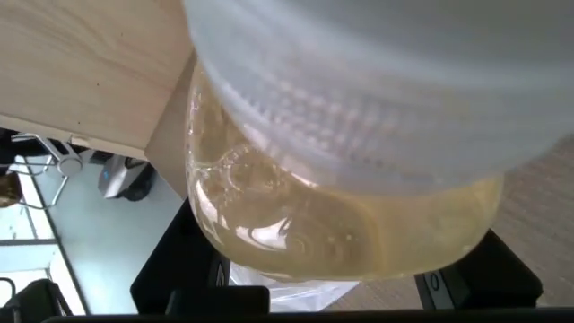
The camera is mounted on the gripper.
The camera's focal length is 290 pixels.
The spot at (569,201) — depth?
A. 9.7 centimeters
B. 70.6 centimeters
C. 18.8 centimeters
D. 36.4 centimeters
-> C
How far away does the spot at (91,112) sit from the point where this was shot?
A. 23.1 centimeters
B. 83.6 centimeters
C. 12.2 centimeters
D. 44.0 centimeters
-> D
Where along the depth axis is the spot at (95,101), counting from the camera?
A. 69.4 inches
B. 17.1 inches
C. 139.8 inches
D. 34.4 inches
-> B
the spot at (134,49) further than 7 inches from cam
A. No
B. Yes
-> B
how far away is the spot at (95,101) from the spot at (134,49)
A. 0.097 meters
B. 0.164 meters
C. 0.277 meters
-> A
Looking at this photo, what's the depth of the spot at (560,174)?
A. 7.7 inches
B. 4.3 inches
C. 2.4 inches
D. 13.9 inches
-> A
